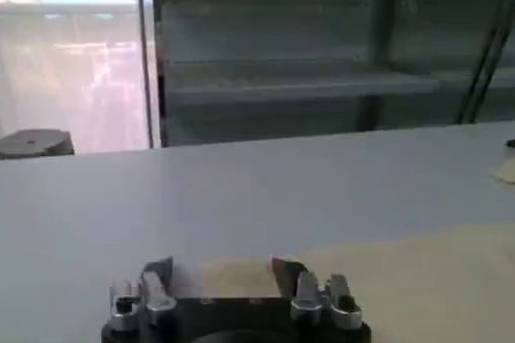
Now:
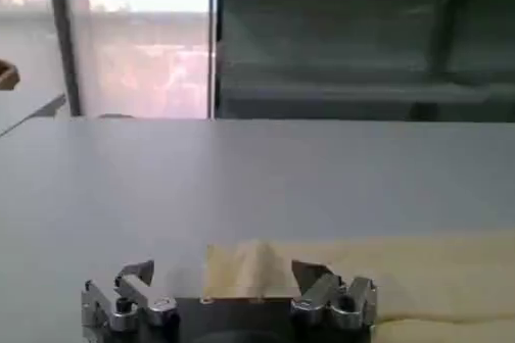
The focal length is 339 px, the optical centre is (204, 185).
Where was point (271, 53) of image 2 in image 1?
[212, 48]
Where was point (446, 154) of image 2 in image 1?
[492, 176]
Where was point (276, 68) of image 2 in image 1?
[220, 65]
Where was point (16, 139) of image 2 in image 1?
out of view
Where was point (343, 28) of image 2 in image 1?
[287, 17]
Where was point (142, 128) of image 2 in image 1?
[72, 172]
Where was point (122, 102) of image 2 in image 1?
[42, 112]
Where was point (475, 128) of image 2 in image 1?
[487, 131]
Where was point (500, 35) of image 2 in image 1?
[431, 23]
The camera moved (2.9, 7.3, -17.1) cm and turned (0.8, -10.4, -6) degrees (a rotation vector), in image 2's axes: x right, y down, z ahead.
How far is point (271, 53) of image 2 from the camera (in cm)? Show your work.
In image 1: (212, 48)
Lens distortion: small
Corrected for the turn = (212, 48) rotated by (-0.8, 10.4, 6) degrees = (289, 55)
Disparity in x = 289 - 271 = 18 px
Pixels from centre = 289 - 204 = 85 px
Depth = (focal length * move right - pixels from centre * move ahead) / disparity = (339 * 2.9 - 85 * (-17.1)) / 18 = (983.1 - (-1453.5)) / 18 = 2436.6 / 18 = 135.4 cm
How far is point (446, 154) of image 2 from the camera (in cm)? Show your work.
In image 1: (492, 176)
Lens distortion: small
Corrected for the turn = (492, 176) rotated by (-0.8, 10.4, 6) degrees = (618, 219)
Disparity in x = 618 - 446 = 172 px
Pixels from centre = 618 - 204 = 414 px
Depth = (focal length * move right - pixels from centre * move ahead) / disparity = (339 * 2.9 - 414 * (-17.1)) / 172 = (983.1 - (-7079.4)) / 172 = 8062.5 / 172 = 46.9 cm
